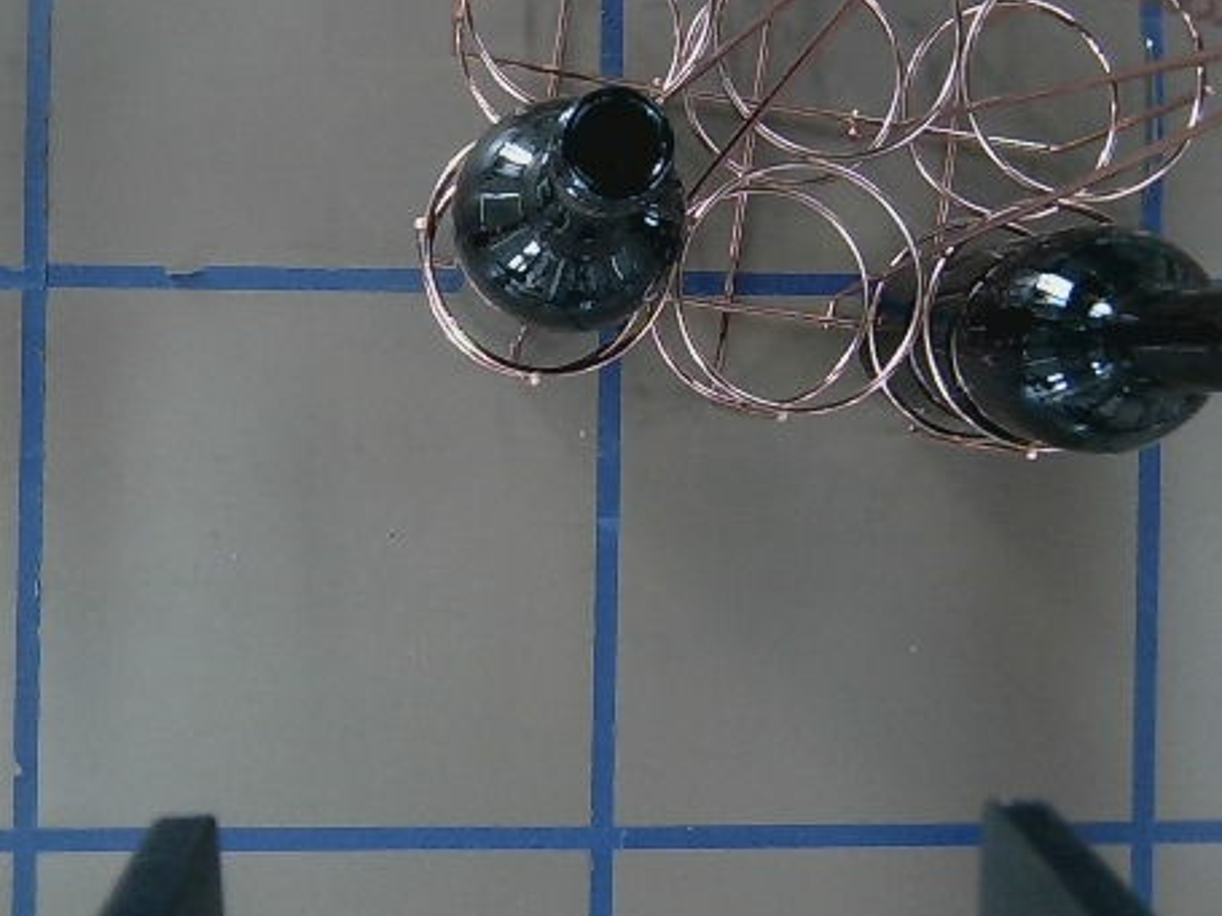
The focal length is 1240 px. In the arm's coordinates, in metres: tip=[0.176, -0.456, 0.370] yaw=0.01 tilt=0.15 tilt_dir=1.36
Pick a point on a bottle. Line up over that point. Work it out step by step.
Bottle: pixel (1081, 337)
Where the gripper would land: (504, 558)
Offset right in the image ≈ 0.165 m
Offset up in the image ≈ 0.078 m
Image right, in the arm's axes = (cos(yaw), sin(yaw)) = (cos(0.01), sin(0.01)) = (1.000, 0.010)
Image up, in the arm's axes = (-sin(yaw), cos(yaw)) = (-0.010, 1.000)
Move = offset right × image right + offset up × image up = 0.165 × (1.000, 0.010) + 0.078 × (-0.010, 1.000) = (0.164, 0.080) m
Target = tip + move = (0.176, -0.456) + (0.164, 0.080) = (0.340, -0.376) m
Distance to move = √(0.164² + 0.080²) = 0.182 m
Already lined up (within 0.02 m)? 0.182 ≥ 0.02, so no
